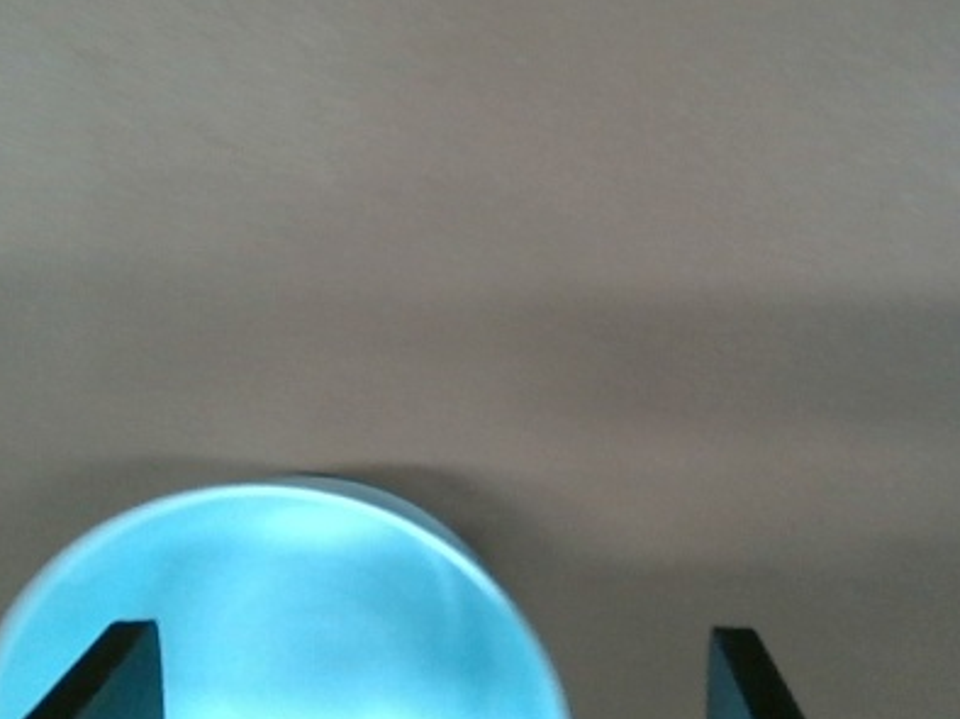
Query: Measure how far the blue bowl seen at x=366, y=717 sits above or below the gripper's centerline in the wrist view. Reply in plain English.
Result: Offset is 4.7 cm down.
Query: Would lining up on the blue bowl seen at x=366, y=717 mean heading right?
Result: nope
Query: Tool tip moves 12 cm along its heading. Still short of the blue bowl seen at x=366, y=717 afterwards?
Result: nope
